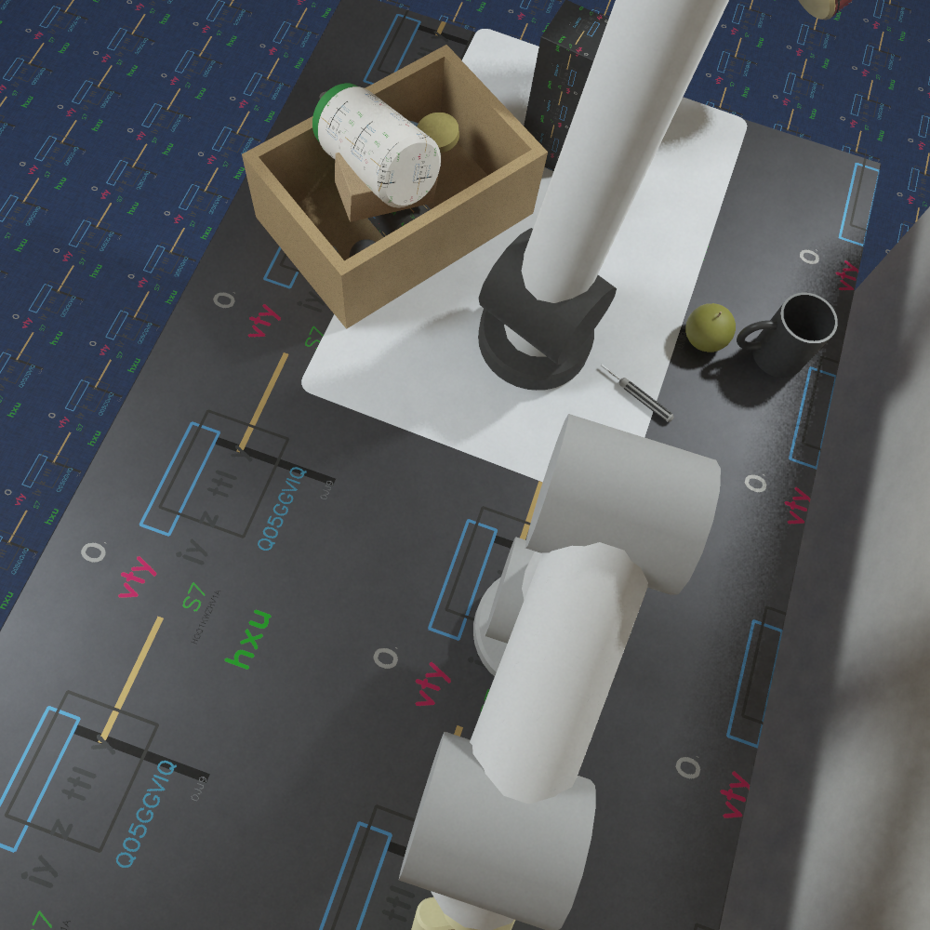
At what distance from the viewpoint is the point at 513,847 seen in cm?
57.1

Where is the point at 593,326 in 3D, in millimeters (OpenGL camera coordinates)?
(151, 162, -1061)

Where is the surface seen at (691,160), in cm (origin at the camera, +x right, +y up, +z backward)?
(31.2, 42.0, -125.1)

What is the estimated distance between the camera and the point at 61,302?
189.9cm

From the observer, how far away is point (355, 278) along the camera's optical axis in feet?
3.385

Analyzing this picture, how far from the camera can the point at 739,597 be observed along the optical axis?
3.394 feet

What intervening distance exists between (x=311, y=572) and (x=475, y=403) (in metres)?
0.281

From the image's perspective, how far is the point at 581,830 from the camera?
57.9 cm

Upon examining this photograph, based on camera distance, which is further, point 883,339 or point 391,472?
point 883,339

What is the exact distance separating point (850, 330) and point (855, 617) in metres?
0.589

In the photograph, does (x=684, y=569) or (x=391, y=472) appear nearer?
(x=684, y=569)

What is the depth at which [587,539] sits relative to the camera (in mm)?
600

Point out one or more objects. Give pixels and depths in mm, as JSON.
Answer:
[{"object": "screwdriver", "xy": [644, 397], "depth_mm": 1102}, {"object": "mug", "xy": [784, 345], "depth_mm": 1080}]

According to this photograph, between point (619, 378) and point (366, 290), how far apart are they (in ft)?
1.064

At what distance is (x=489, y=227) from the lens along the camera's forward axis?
1.149m

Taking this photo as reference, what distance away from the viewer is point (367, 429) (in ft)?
3.521

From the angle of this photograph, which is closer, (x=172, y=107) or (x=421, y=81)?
(x=421, y=81)

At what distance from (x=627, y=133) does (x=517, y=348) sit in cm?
34.5
